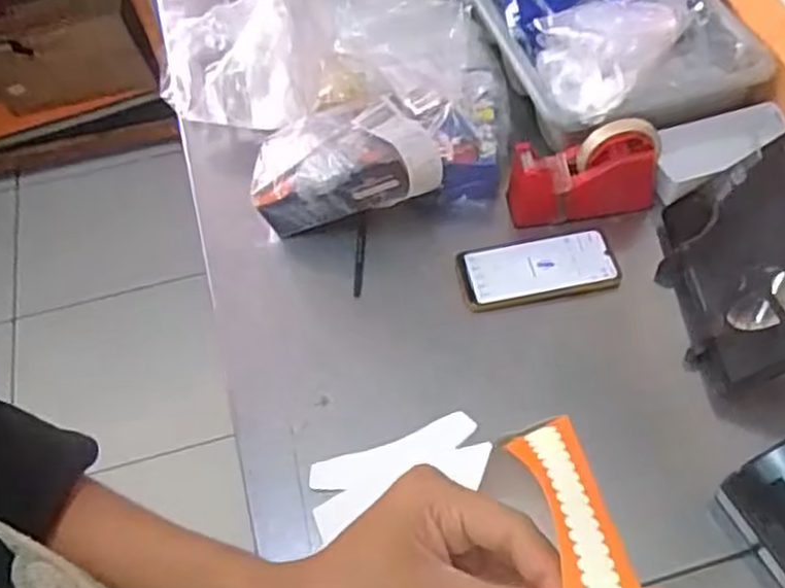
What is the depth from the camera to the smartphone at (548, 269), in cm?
85.2
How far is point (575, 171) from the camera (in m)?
0.83
